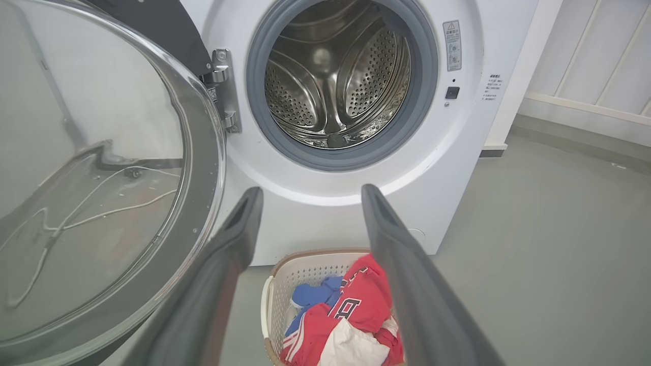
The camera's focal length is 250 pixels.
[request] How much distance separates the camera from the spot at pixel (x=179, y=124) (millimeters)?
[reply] 309 millimeters
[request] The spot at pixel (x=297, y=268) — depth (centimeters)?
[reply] 56.4 centimeters
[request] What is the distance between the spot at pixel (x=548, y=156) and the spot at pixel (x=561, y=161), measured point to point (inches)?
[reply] 2.4 inches
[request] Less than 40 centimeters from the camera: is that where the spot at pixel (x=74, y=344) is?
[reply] yes
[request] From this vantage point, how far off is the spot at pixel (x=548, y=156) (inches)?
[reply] 50.8 inches
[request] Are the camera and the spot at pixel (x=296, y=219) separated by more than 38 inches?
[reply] no
